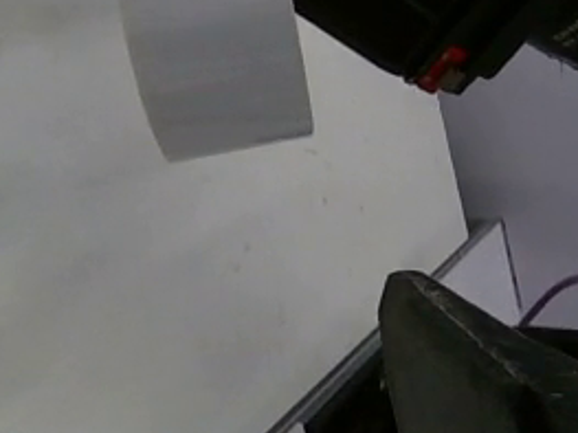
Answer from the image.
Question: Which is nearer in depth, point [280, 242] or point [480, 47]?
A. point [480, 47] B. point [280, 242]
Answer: A

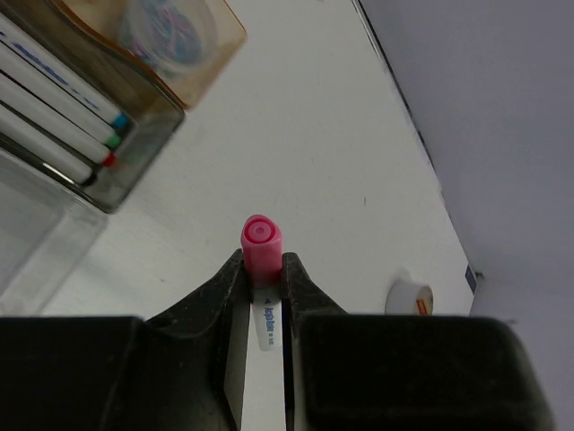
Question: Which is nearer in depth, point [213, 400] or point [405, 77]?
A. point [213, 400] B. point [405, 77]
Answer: A

